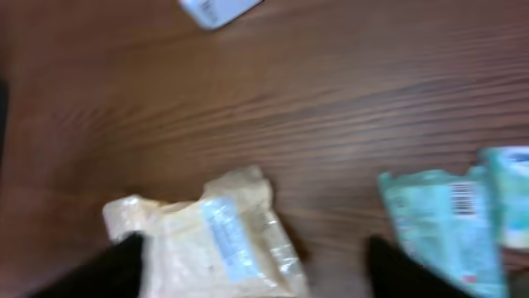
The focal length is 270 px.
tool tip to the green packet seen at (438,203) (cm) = 19
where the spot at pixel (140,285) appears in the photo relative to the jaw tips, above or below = below
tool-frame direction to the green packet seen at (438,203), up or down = down
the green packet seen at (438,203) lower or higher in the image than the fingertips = higher
